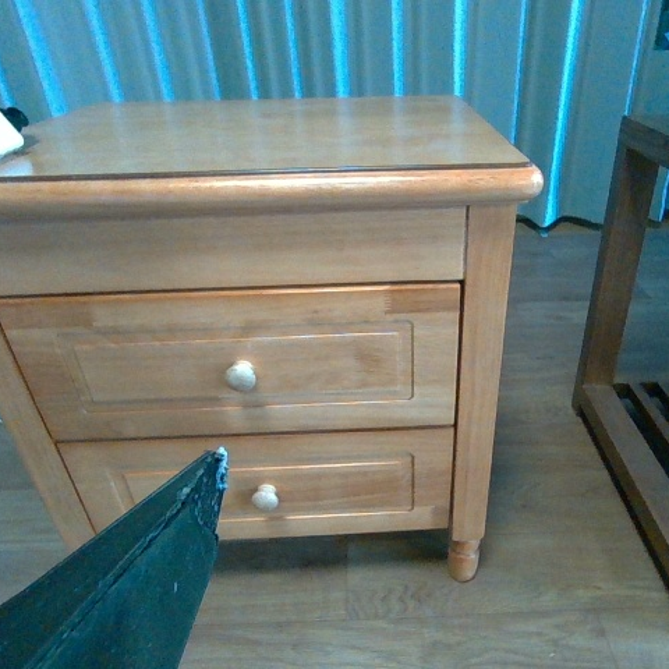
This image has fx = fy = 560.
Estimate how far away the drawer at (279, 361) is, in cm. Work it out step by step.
Actual size: about 36.9 cm
Edges: (20, 370), (456, 355)
Size in pixels = sqrt((456 - 20)^2 + (370 - 355)^2) = 436 px
Depth = focal length * actual size / size in pixels = 560 * 36.9 / 436 = 47.4 cm
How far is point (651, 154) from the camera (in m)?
0.630
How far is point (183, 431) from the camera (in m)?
0.508
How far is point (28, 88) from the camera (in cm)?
133.6
